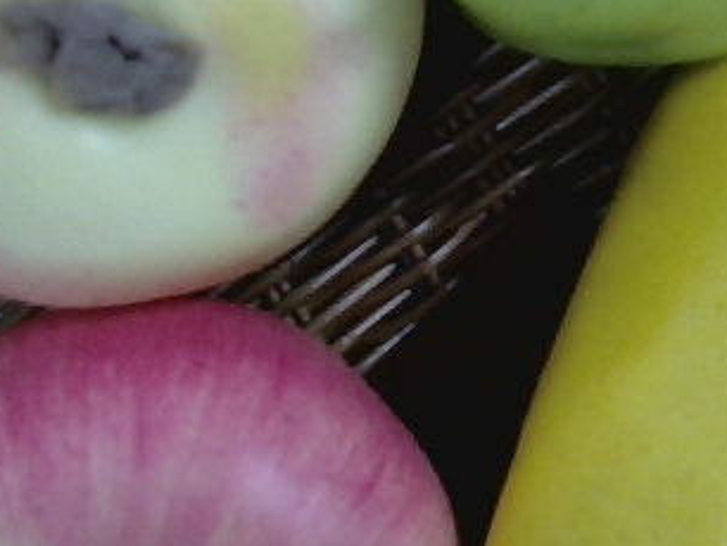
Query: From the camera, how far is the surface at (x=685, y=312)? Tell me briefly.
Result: The estimated depth of the surface at (x=685, y=312) from the camera is 5 in.
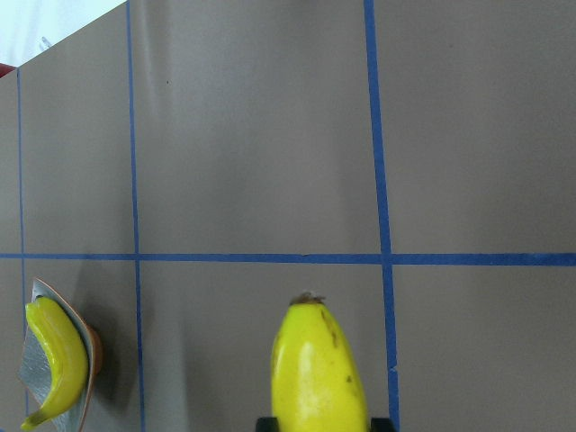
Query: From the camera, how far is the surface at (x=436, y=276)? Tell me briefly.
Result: The estimated depth of the surface at (x=436, y=276) from the camera is 15 in.
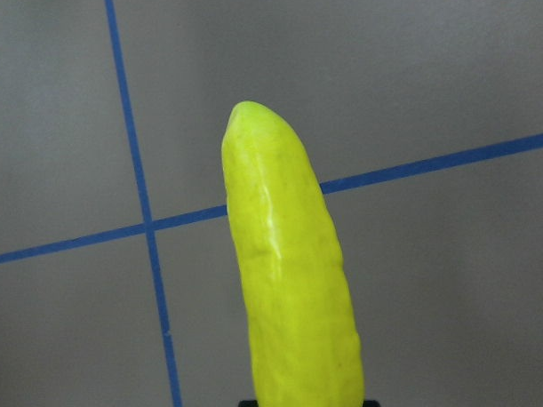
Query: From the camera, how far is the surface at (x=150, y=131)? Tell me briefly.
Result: The estimated depth of the surface at (x=150, y=131) from the camera is 16 in.
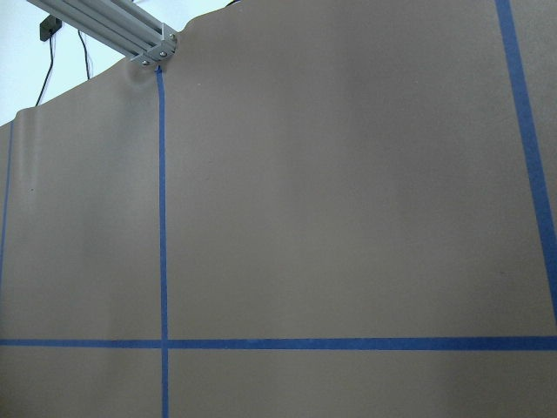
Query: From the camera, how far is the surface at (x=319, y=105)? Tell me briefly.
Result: The estimated depth of the surface at (x=319, y=105) from the camera is 16 in.
